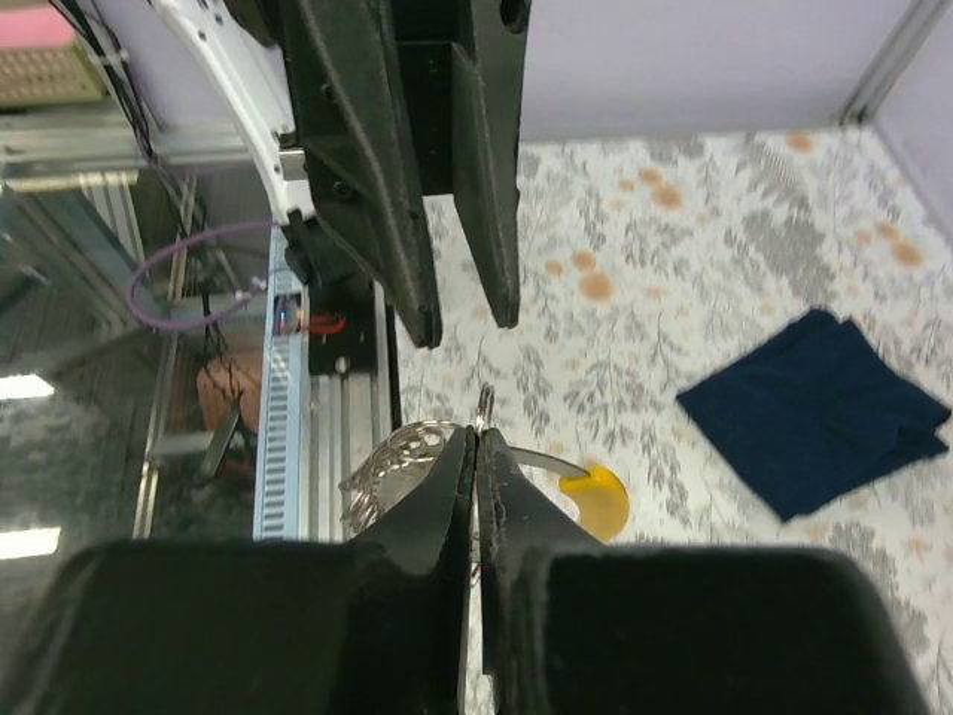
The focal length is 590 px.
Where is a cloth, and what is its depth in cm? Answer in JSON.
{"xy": [809, 416], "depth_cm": 55.9}
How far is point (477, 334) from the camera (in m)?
0.63
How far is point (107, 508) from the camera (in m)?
0.53
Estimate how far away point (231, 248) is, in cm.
68.5
